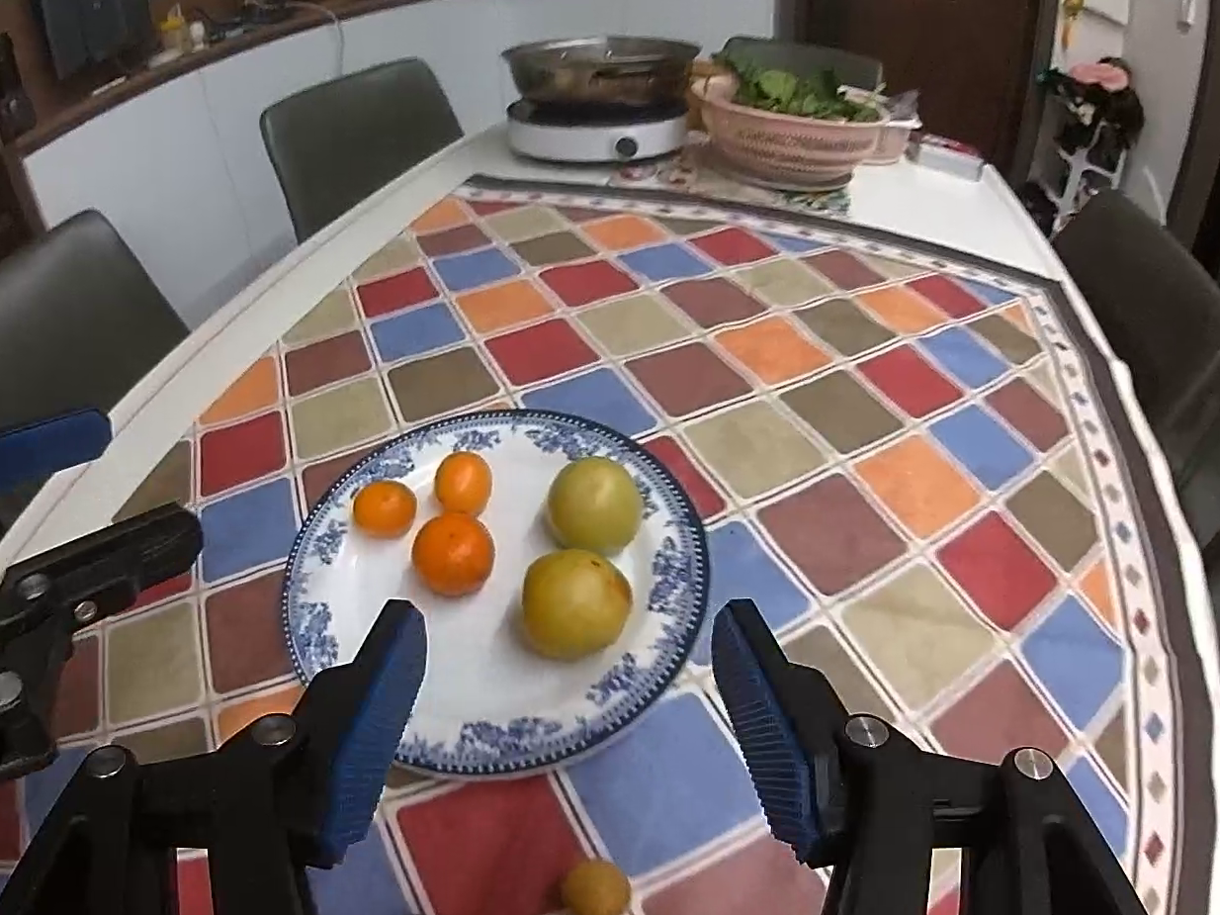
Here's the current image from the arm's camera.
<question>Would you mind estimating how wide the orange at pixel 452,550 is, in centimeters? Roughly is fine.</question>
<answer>The orange at pixel 452,550 measures 4 cm across.</answer>
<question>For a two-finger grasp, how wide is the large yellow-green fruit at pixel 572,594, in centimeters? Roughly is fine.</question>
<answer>A grasp on the large yellow-green fruit at pixel 572,594 requires a jaw opening of about 5 cm.</answer>
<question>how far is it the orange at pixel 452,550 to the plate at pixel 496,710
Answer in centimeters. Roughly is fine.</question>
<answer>Measured point to point, the orange at pixel 452,550 and the plate at pixel 496,710 are 8 cm apart.</answer>
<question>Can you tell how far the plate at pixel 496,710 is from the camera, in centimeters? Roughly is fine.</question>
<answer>The camera is separated from the plate at pixel 496,710 by 25 cm.</answer>
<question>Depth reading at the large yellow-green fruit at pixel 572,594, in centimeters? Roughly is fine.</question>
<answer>The camera sees the large yellow-green fruit at pixel 572,594 at a depth of 25 cm.</answer>
